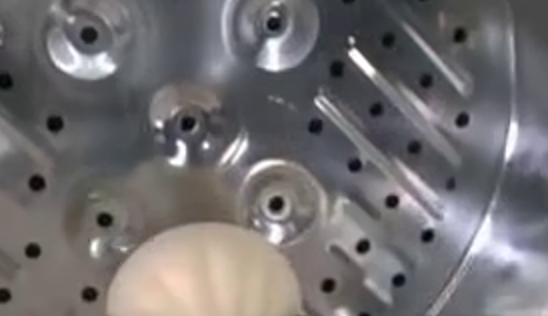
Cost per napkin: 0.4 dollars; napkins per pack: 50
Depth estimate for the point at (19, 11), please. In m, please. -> 0.24 metres
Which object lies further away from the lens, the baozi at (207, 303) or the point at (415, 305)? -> The point at (415, 305)
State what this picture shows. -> It shows a close view of a perforated shiny metal surface with a cream-coloured, bun-like item at the bottom.
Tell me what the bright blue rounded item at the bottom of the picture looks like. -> It's cream-coloured, not blue, and looks like a bun.
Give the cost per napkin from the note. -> Each napkin costs 0.4 dollars.
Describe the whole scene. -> A shiny, silver metal surface with many small dark holes and several raised round bumps fills most of the view. A pale, cream-coloured rounded item that looks like a bun sits at the bottom edge, partly cut off. Slanted ridges and a curved rim can be seen on the right.
